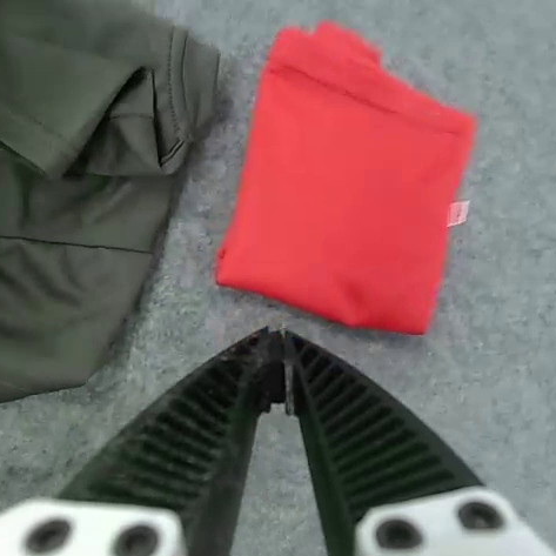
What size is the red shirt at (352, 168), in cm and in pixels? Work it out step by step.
Actual size ≈ 17.6 cm
Endpoints: (317, 314), (380, 58)
Size in the image = √((380 − 317)² + (314 − 58)²) = 264 px
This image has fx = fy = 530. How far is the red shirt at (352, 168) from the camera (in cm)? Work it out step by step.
Depth = focal length × actual size ÷ size in the image = 530 × 17.6 ÷ 264 = 35.3 cm
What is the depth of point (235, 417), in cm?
10.3
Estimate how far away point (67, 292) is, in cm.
27.2
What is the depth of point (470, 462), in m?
0.392
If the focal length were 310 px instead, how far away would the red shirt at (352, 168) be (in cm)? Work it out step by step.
Depth = focal length × actual size ÷ size in the image = 310 × 17.6 ÷ 264 = 20.7 cm
